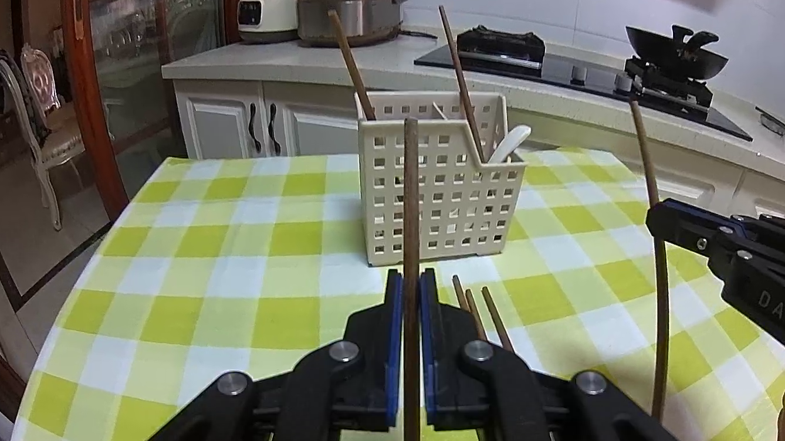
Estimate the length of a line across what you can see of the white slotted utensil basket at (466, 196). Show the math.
Real size: about 16.3 cm
Edge pixels: (438, 92), (447, 258)
Size in pixels = sqrt((447 - 438)^2 + (258 - 92)^2) = 166 px
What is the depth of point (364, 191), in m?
0.307
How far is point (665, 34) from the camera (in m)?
0.902
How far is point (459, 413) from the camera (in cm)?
6.0
